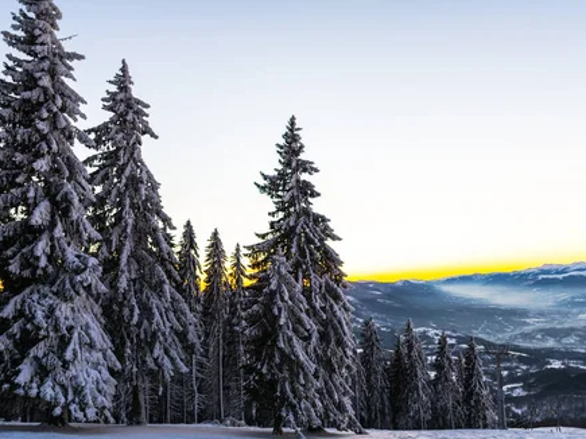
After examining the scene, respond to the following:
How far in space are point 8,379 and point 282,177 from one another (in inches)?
599

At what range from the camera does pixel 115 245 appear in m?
23.2

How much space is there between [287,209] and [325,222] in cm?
206

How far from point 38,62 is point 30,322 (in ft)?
33.1

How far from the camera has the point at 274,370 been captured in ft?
71.2

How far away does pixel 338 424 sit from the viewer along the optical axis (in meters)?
23.4

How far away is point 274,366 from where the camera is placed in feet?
71.3

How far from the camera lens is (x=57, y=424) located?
18.3 metres

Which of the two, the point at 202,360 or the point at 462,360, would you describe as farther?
the point at 462,360

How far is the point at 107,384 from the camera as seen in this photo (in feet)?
58.5

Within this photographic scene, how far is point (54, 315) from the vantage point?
56.6 feet

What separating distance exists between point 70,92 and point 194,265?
81.6 feet

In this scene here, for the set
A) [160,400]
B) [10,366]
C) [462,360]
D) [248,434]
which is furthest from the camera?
[462,360]

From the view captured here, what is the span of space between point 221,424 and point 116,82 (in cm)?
2164

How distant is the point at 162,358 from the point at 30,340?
22.4 ft

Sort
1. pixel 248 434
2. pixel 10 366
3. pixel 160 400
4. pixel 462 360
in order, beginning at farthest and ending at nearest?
pixel 462 360
pixel 160 400
pixel 248 434
pixel 10 366

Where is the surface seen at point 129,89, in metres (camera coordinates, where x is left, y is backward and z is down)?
(8.28, -25.15, -6.58)

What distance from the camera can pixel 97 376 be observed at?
17379mm

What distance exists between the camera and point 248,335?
73.6 ft

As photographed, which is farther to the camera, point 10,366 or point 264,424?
point 264,424

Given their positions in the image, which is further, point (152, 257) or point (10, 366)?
point (152, 257)

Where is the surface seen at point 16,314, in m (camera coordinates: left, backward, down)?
(10.02, -17.49, 3.45)

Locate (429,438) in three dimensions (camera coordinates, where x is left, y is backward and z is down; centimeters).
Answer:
(-624, -2325, 1010)
